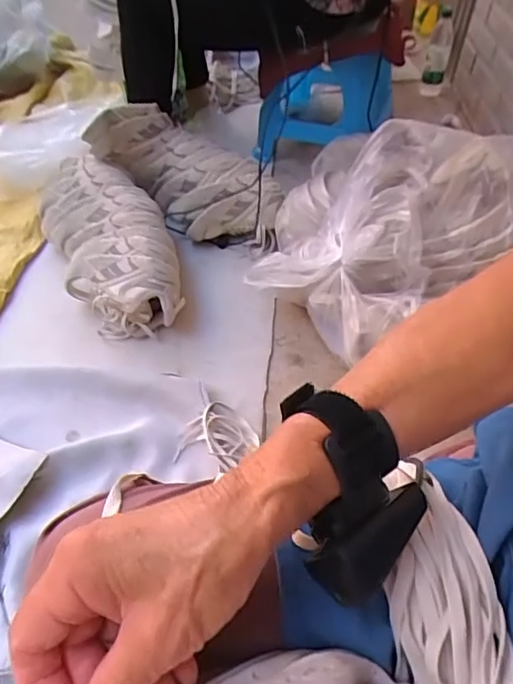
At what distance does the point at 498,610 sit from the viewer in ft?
0.94

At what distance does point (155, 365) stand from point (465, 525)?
0.71 m

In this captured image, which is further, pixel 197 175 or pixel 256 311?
pixel 197 175

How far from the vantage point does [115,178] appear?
1147 millimetres

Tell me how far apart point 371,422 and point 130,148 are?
1107 millimetres

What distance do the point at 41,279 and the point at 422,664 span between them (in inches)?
40.79

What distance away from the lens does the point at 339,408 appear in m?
0.26

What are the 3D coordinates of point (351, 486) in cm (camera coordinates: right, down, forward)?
(4.3, 6.6, 24.7)

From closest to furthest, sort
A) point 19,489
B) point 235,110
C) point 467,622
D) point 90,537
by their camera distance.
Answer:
point 90,537 < point 467,622 < point 19,489 < point 235,110

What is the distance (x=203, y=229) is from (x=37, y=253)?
366 mm

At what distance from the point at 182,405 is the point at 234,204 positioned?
47.3cm

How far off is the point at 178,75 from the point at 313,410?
1.34 metres

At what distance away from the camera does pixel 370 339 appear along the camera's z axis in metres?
0.81

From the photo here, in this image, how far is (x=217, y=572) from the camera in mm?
211

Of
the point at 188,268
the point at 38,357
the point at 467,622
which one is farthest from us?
the point at 188,268

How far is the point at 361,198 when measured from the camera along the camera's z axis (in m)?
0.87

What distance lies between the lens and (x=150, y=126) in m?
1.20

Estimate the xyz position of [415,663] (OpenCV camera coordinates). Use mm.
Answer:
(81, 164, 278)

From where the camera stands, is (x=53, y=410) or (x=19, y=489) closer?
(x=19, y=489)

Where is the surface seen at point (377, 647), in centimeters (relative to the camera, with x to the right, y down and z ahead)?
(6.3, 15.8, 28.3)

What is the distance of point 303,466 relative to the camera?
234 mm

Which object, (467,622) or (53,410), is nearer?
(467,622)

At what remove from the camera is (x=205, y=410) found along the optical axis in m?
0.84
